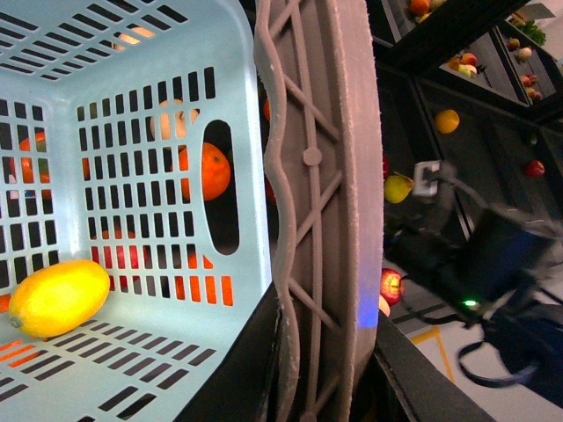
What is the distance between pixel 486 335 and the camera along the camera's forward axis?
1.049 ft

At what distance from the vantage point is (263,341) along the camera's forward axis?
7.0 cm

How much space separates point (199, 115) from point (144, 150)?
6.0 cm

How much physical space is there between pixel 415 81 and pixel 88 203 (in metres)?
1.063

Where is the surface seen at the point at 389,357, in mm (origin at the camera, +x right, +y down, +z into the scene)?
(21, 28, 68)

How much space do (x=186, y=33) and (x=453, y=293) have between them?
0.315 metres

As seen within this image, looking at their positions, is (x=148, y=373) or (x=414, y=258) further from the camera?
(x=414, y=258)

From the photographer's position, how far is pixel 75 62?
0.280m

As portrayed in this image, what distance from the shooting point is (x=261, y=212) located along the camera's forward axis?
0.255 m

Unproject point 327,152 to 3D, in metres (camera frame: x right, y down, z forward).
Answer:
(0.009, -0.013, 0.070)

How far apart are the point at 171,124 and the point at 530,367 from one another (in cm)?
35.5

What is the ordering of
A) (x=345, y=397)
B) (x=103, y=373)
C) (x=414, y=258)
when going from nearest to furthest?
(x=345, y=397) → (x=103, y=373) → (x=414, y=258)

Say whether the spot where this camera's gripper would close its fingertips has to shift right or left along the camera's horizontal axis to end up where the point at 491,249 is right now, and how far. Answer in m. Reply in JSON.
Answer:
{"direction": "right", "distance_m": 0.171}

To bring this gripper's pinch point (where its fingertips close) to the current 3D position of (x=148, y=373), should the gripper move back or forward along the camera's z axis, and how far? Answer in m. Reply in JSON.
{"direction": "forward", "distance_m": 0.143}

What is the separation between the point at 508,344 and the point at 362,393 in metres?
0.305

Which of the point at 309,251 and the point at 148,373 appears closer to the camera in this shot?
the point at 309,251

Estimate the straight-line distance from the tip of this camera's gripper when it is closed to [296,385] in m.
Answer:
0.035

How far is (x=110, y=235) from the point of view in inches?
12.24

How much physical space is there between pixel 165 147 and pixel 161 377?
172 mm

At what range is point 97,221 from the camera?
12.46 inches

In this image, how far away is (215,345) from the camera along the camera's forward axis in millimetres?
270

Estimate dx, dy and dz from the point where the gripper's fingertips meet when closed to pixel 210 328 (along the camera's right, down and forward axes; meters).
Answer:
(-0.065, 0.070, 0.181)

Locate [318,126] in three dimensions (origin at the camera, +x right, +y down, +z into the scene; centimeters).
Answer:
(0.8, -1.8, 7.1)

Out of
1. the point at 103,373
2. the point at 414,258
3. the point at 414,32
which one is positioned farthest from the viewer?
the point at 414,32

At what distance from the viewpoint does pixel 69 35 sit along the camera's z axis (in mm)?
247

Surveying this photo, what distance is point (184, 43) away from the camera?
259mm

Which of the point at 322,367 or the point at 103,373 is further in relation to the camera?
the point at 103,373
